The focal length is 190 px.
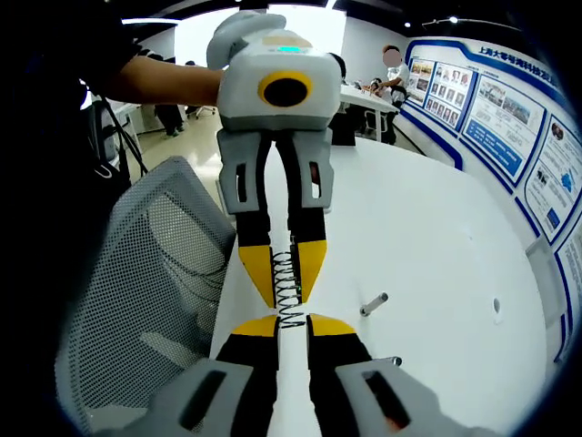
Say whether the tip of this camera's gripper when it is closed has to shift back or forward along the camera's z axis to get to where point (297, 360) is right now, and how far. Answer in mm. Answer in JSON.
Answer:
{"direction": "forward", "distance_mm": 68}

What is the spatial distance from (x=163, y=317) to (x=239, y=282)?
124mm

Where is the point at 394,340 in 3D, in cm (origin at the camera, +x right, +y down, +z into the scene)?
(14.3, 16.5, 21.2)

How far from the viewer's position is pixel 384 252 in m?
0.317

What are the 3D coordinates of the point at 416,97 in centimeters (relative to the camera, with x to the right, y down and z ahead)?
(245.0, -254.4, 261.4)

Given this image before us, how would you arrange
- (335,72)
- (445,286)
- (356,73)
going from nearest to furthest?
1. (335,72)
2. (445,286)
3. (356,73)

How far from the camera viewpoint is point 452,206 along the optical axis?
17.88 inches

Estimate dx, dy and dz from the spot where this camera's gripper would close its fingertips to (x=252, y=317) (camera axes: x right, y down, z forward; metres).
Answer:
(-0.059, 0.058, 0.100)

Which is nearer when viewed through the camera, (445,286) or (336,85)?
(336,85)

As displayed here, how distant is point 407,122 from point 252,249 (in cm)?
443.8

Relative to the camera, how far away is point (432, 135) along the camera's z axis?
94.19 inches

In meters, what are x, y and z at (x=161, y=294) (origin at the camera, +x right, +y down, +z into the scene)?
(-0.173, 0.090, 0.193)

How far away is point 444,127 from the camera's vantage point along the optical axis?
2.049 m

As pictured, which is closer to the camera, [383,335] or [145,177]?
[145,177]

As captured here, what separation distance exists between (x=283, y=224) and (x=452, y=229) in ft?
1.444

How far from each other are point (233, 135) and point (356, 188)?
372 mm

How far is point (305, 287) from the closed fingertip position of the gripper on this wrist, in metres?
0.019

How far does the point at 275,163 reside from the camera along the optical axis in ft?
1.570

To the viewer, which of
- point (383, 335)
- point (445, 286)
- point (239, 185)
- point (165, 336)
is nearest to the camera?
point (239, 185)

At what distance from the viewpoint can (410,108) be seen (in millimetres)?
2921

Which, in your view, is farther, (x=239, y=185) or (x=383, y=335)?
(x=383, y=335)

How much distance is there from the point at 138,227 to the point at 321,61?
240mm

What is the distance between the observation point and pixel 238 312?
0.228 meters

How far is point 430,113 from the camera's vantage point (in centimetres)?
232.6

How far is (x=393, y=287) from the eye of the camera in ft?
0.888

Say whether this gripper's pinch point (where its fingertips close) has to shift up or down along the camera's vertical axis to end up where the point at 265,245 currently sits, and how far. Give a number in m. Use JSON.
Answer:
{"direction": "up", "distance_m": 0.049}
